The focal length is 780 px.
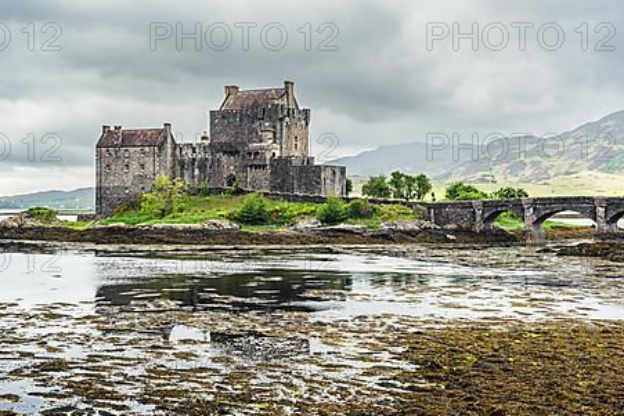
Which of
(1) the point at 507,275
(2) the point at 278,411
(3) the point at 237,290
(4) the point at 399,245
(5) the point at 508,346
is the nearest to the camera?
(2) the point at 278,411

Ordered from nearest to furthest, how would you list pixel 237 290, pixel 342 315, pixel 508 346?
pixel 508 346 → pixel 342 315 → pixel 237 290

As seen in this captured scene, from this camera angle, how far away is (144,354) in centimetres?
1750

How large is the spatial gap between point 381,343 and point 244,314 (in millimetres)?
6207

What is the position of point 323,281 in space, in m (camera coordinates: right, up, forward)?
(0.50, -3.35, 35.87)

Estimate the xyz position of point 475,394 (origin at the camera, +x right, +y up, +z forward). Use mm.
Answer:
(2795, -3202, 13630)

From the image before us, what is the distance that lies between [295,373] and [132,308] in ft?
37.5

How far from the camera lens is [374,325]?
2241 cm

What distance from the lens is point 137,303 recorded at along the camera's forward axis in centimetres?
2693

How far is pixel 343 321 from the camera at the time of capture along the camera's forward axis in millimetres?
23086

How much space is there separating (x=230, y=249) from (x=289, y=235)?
1018cm

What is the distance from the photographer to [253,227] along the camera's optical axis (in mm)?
73623

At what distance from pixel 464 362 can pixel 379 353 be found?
83.2 inches

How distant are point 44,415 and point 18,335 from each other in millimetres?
8786

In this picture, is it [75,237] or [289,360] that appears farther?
[75,237]

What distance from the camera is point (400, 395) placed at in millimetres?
13563

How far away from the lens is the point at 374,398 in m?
13.4

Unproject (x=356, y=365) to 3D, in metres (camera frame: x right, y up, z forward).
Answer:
(0.92, -3.28, 16.41)

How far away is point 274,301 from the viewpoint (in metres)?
27.4

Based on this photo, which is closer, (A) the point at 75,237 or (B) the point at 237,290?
(B) the point at 237,290

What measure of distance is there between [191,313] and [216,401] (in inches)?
446

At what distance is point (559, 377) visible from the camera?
15.0 metres

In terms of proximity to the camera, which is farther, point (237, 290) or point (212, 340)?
point (237, 290)
